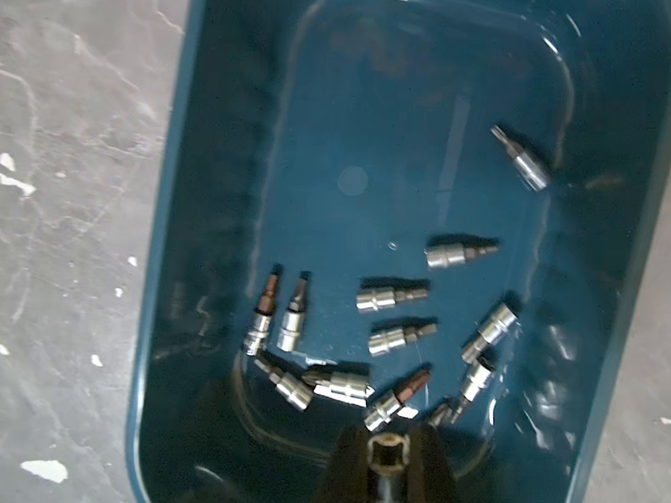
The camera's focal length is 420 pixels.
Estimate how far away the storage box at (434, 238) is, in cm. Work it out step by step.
True size ≈ 17.1 cm
Edge pixels: (158, 193), (642, 272)
Apparent size = √((642 - 158)² + (272 - 193)²) = 490 px
Distance = focal length · true size / apparent size = 420 · 17.1 / 490 = 14.7 cm
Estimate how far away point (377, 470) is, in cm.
8.6
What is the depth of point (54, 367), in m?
0.229
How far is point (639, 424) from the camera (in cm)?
21.2
